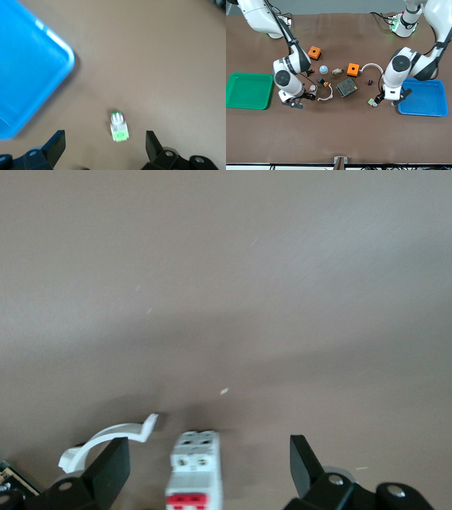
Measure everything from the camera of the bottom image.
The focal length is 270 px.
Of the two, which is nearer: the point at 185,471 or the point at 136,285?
the point at 185,471

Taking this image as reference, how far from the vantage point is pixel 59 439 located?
28.2 cm

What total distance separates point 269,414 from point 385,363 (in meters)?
0.118

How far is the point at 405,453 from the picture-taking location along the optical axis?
0.265m

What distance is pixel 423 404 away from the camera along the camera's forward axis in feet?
0.842

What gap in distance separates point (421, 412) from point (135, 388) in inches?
10.91

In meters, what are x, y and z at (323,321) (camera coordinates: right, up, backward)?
(0.087, 0.017, -0.249)

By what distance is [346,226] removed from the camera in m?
0.235

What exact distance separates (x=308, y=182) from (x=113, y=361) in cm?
24.0

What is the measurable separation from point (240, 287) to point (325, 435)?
164 millimetres

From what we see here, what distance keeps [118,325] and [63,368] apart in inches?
2.89

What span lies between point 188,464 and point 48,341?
7.08 inches

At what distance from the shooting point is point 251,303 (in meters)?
0.250

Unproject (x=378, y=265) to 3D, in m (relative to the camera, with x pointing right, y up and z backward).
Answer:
(0.133, 0.066, -0.239)

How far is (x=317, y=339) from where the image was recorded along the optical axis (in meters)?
0.252

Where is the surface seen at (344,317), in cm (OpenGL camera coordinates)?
(10.6, 2.1, -24.8)

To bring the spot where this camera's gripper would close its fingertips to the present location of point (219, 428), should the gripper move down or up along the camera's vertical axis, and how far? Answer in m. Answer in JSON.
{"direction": "down", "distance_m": 0.027}

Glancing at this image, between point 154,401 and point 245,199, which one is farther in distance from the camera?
point 154,401

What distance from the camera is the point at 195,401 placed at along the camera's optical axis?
10.55 inches

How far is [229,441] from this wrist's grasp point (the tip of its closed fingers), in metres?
0.117

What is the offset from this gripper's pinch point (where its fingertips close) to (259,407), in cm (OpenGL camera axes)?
(4.1, -0.5, -10.2)

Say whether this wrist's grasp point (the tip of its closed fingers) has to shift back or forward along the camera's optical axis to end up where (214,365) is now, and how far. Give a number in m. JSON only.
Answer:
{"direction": "forward", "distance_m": 0.097}

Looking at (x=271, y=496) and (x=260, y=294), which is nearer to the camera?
(x=260, y=294)

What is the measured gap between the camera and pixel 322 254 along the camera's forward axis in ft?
0.787

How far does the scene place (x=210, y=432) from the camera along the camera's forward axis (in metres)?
0.267
